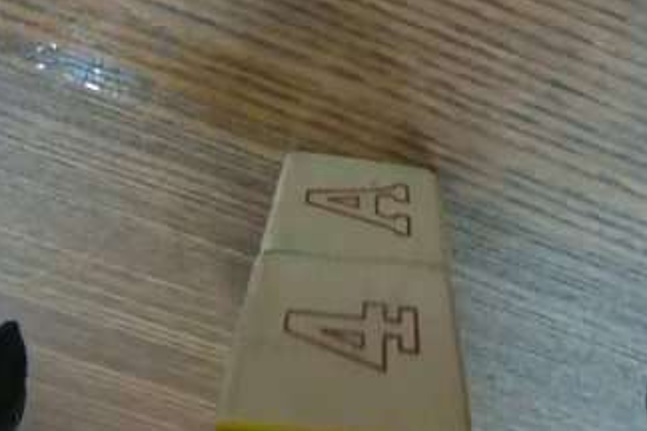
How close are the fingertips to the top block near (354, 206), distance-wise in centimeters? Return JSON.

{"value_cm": 2.7}

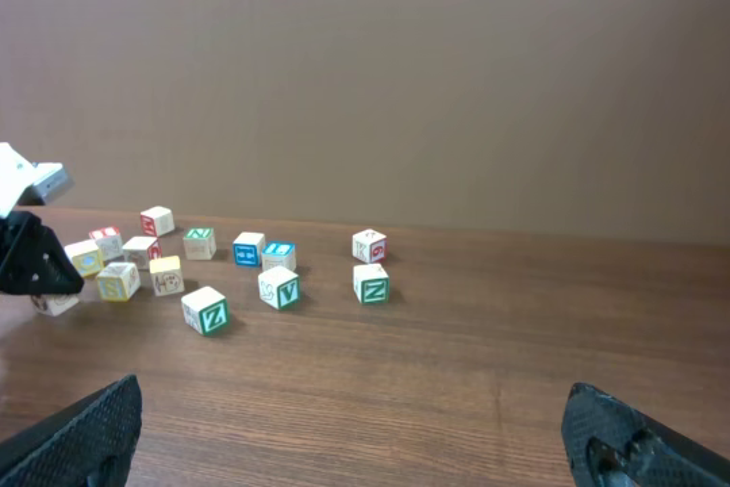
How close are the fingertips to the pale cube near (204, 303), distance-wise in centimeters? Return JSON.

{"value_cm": 34.0}

